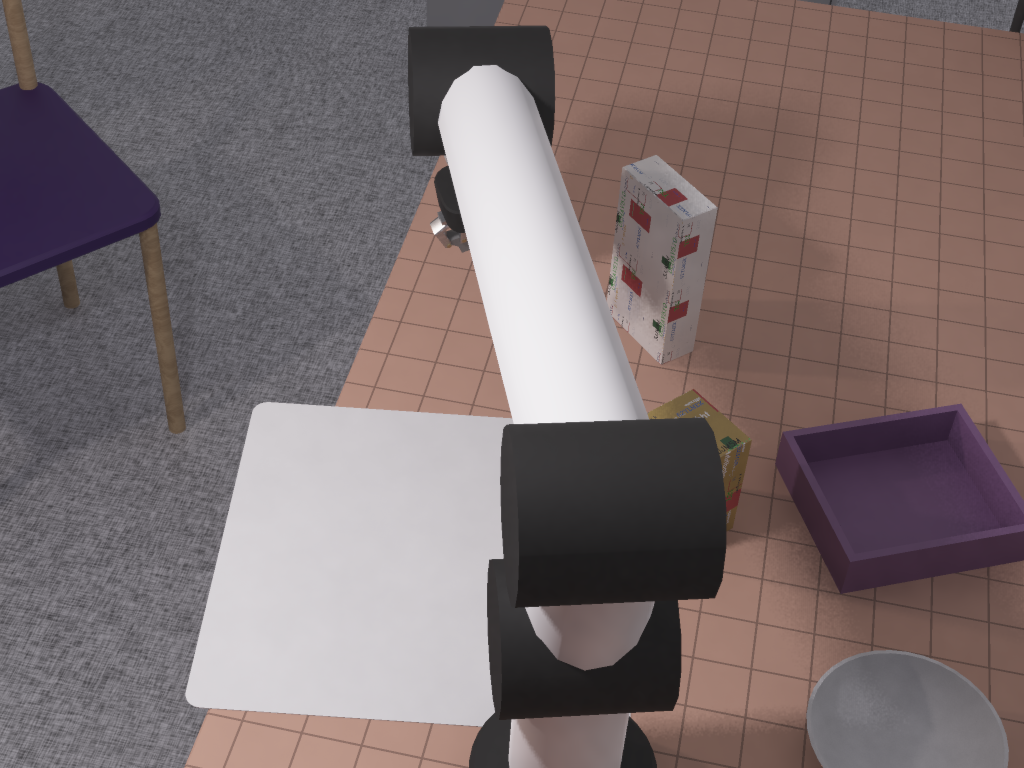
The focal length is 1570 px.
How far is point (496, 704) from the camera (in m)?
1.029
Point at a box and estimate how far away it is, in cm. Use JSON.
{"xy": [660, 258], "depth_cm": 144.2}
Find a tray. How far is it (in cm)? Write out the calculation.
Position in the image: (902, 497)
Opposite edges: (800, 514), (1008, 477)
Span in pixels = √((1008 − 800)² + (514 − 477)²) = 211 px
True span ≈ 18.4 cm
Depth = focal length × true span / span in pixels = 1570 × 18.4 / 211 = 136.9 cm
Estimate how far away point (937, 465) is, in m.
1.428
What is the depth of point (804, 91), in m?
1.864
